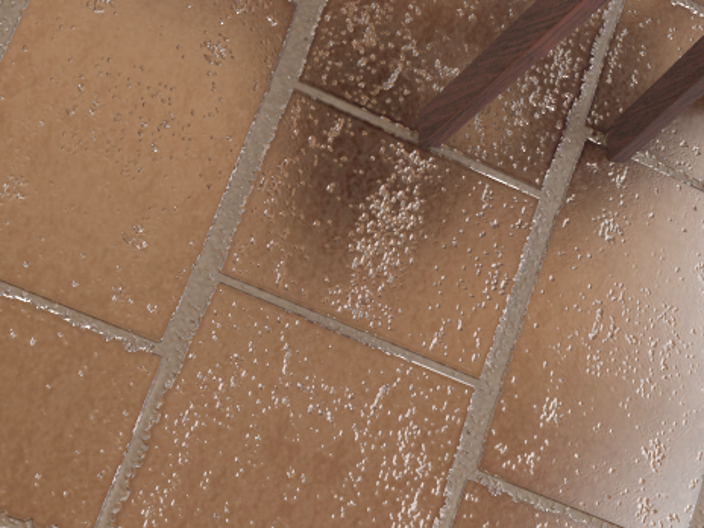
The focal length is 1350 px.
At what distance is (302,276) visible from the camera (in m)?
1.88

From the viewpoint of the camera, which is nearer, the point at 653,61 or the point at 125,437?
the point at 125,437

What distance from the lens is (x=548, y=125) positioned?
2.02 m

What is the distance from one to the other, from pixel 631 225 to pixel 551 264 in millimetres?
150

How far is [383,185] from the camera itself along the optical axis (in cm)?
193

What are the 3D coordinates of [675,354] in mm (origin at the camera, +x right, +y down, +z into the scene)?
(488, 136, 2023)

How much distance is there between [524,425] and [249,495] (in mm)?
411

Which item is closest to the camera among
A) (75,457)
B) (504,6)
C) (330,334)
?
(75,457)

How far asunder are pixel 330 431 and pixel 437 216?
348 millimetres

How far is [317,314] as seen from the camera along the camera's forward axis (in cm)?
188

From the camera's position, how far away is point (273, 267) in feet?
6.15

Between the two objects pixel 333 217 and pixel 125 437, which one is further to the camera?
pixel 333 217

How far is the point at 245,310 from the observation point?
186 centimetres

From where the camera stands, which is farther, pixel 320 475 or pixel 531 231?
pixel 531 231

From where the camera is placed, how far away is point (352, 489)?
1863 millimetres

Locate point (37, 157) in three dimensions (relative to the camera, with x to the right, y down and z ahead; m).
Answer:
(-0.42, -0.14, 1.81)

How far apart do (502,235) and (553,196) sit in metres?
0.10

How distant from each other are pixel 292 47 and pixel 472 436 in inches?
24.1

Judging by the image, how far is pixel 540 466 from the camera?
76.4 inches

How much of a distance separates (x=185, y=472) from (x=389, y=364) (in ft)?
1.05

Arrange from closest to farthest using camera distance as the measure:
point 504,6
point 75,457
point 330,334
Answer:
1. point 75,457
2. point 330,334
3. point 504,6

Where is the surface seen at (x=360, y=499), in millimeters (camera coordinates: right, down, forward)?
(12, 324, 1863)

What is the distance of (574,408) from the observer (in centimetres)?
197
